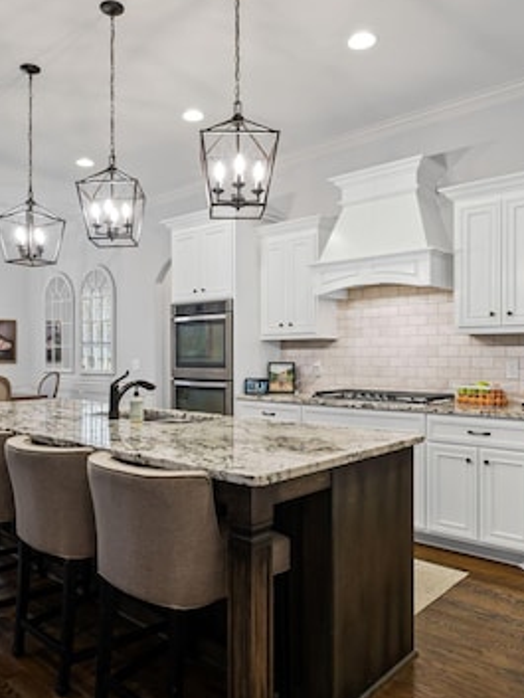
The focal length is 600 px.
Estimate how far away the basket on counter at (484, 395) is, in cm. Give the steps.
Edge pixels: (454, 395), (507, 396)
Physical size: about 35.2 cm
Apparent size = sqrt((507 - 454)^2 + (396 - 395)^2) = 53 px
Distance from the camera = focal length * physical size / apparent size = 600 * 35.2 / 53 = 398.5 cm
